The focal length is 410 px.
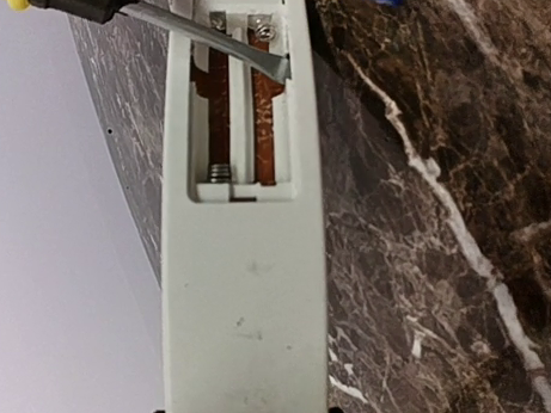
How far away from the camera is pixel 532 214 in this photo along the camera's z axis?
2.88 inches

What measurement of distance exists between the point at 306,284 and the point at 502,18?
6.6 cm

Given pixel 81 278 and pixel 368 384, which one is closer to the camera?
pixel 368 384

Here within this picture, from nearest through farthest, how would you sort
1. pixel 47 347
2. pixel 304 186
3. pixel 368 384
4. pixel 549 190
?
pixel 549 190 → pixel 304 186 → pixel 368 384 → pixel 47 347

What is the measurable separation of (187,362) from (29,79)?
58.6 cm

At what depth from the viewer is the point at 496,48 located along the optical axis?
67 mm

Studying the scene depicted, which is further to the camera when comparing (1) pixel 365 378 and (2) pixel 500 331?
(1) pixel 365 378

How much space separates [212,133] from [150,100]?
197 millimetres

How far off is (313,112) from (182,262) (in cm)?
4.5

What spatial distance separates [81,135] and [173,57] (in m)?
0.503

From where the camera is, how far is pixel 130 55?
0.907ft

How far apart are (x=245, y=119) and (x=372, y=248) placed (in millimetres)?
57

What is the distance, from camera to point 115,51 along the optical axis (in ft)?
1.027

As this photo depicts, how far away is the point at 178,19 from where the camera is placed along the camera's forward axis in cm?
8.3

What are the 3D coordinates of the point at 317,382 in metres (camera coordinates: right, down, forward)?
(0.009, 0.037, 0.080)

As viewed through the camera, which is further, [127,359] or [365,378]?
[127,359]

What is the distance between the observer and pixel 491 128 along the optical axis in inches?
2.96

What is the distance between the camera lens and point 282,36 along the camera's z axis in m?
0.099

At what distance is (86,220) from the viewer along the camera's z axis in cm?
51.4

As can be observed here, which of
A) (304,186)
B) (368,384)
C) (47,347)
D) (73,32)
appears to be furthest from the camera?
(73,32)

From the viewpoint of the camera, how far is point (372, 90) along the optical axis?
0.101 m

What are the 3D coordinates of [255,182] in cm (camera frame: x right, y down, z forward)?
(-0.5, -0.5, 9.2)

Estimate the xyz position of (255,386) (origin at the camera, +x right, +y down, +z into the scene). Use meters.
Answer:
(-0.004, 0.037, 0.079)
